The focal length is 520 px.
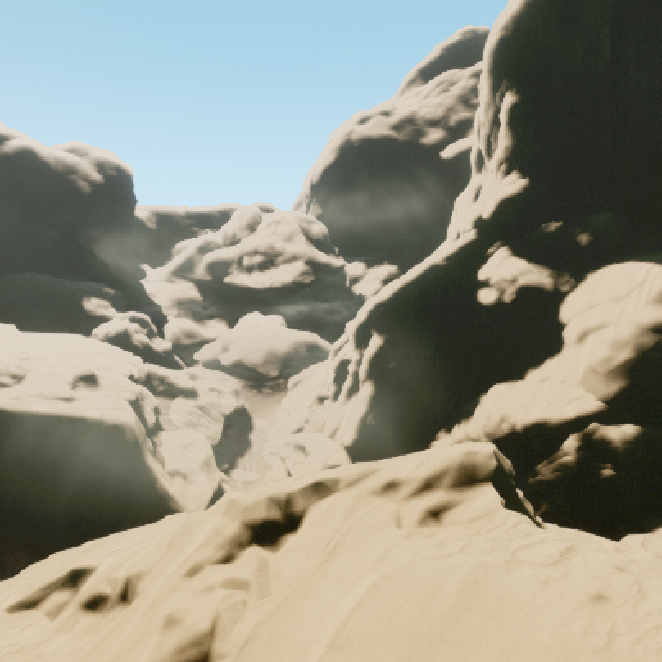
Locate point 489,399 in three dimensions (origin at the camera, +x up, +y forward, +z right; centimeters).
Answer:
(-426, 3142, 919)

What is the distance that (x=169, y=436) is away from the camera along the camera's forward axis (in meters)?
41.7

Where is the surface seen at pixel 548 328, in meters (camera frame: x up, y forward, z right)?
(-0.19, 32.99, 12.88)

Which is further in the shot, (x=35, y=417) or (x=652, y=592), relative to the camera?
(x=35, y=417)

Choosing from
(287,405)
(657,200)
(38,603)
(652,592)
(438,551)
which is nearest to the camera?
(652,592)

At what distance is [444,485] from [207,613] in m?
5.31

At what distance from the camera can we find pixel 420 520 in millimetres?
10035

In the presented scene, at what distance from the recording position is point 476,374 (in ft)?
117

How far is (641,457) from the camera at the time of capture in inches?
1026

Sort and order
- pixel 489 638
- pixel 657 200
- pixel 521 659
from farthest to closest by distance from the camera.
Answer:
pixel 657 200 > pixel 489 638 > pixel 521 659

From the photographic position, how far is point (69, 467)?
32.0 m

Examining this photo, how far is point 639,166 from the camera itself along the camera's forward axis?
128ft

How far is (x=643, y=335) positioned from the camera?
28.0 m

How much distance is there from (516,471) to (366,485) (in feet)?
74.4

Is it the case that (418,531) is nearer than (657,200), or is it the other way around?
(418,531)

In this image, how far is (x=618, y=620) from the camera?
639 centimetres

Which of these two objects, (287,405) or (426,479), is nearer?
(426,479)

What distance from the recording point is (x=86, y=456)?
32740mm

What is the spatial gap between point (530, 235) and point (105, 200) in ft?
217

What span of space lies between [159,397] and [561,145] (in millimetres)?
39164

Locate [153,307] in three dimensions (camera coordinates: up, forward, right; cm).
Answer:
(298, 7618, -2621)

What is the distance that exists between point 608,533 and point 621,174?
24.4 m

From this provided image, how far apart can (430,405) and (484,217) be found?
1384 centimetres
